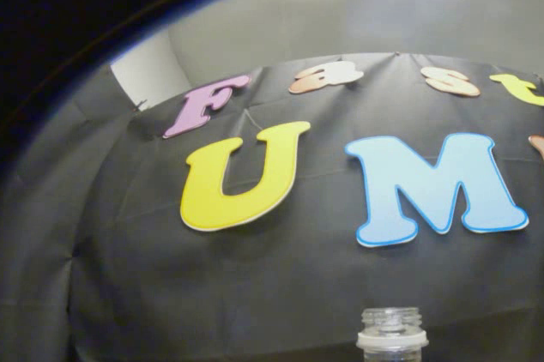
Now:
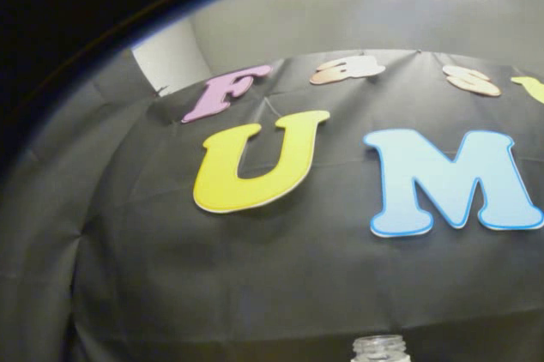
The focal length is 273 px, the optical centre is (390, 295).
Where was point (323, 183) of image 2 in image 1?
[307, 195]
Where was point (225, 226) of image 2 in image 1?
[214, 244]
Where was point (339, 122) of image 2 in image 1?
[320, 132]
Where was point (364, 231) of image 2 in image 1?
[350, 242]
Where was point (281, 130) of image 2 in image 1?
[263, 144]
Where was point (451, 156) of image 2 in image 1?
[432, 161]
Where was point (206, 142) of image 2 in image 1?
[189, 159]
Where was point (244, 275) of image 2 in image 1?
[237, 291]
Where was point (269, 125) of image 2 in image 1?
[251, 139]
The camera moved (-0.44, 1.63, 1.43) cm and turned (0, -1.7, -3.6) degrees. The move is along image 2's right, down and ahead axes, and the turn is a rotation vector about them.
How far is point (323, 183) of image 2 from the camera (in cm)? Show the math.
Same point in image 1: (307, 195)
Lens distortion: too large to triangulate
Depth ≈ 49.9 cm
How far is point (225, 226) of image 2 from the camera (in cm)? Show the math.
Same point in image 1: (214, 244)
Lens distortion: too large to triangulate
Depth ≈ 48.2 cm
